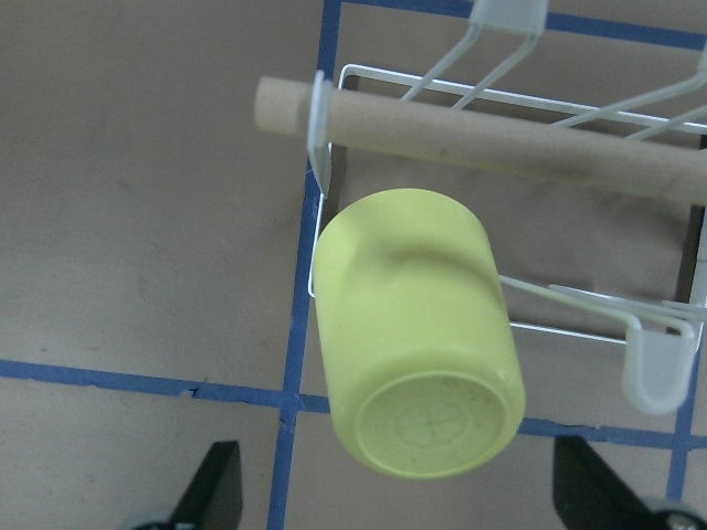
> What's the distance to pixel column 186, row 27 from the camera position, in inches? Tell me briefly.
Around 11.5 inches.
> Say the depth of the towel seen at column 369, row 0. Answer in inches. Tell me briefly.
I don't see the towel anywhere in the frame.
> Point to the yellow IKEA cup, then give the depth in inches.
column 411, row 371, 5.4 inches
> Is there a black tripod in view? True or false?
False
